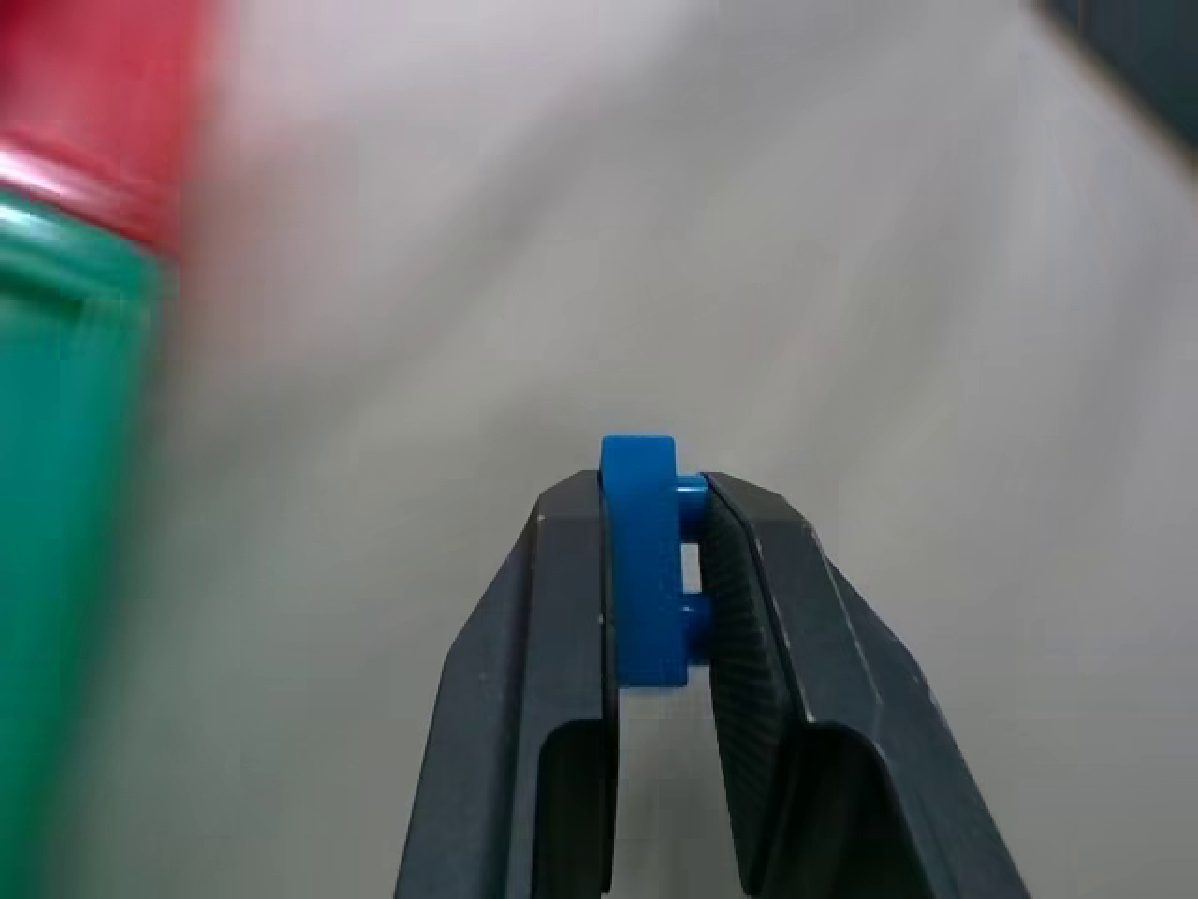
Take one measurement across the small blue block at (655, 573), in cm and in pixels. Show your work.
Physical span: about 3.1 cm
Edge pixels: (653, 434), (657, 687)
Span in the image = sqrt((657 - 653)^2 + (687 - 434)^2) = 253 px
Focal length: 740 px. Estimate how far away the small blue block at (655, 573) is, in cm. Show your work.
Distance = focal length * physical span / span in the image = 740 * 3.1 / 253 = 9.1 cm
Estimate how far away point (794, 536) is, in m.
0.076
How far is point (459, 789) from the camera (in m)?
0.057
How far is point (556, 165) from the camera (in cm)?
17.2
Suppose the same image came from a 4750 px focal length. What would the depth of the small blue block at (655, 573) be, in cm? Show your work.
Distance = focal length * physical span / span in the image = 4750 * 3.1 / 253 = 58.2 cm
